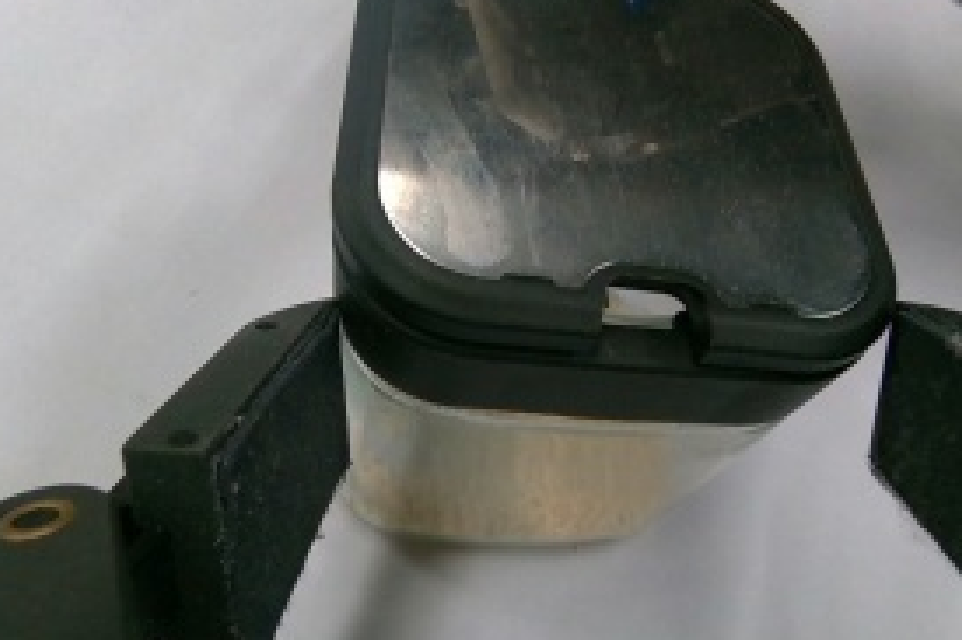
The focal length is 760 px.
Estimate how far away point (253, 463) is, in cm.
7.1
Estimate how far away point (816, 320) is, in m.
0.09
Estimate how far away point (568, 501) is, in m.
0.14
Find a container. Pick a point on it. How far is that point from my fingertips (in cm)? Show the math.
Where the fingertips would meet: at (602, 352), depth ~ 11.2 cm
Container: at (613, 281), depth ~ 8.4 cm
Forward = object depth - fingertip depth = 8.4 - 11.2 = -2.8 cm
Right of the fingertips ~ -0.1 cm
Down from the fingertips ~ -0.8 cm
Straight-line distance = sqrt(forward**2 + right**2 + down**2) = sqrt((-2.8)**2 + (-0.1)**2 + (-0.8)**2) = 2.9 cm
